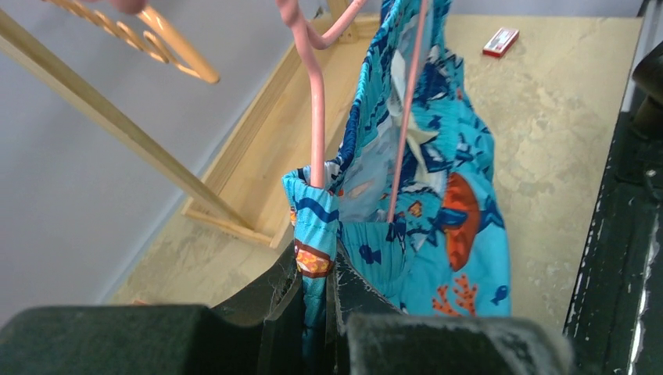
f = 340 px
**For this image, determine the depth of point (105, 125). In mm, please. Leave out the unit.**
372

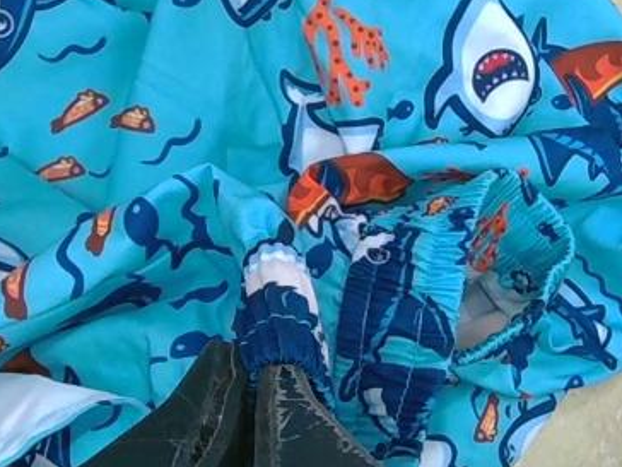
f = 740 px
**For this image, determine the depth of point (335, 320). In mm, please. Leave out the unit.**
254

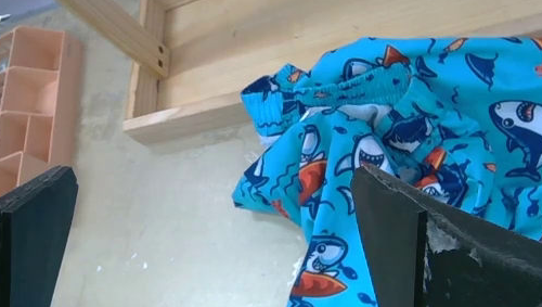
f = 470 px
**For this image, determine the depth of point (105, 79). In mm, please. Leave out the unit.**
704

